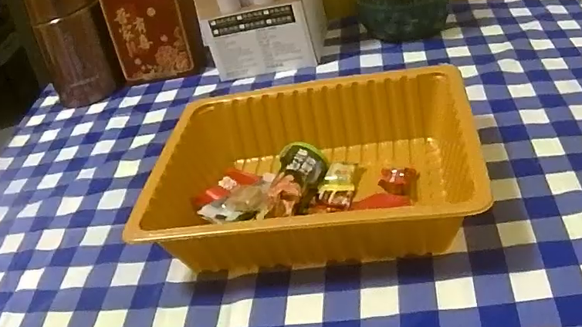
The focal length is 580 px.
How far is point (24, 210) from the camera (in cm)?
57.5
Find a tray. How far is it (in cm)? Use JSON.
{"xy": [405, 116], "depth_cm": 53.9}
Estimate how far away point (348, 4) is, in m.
0.790
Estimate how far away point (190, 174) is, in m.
0.509
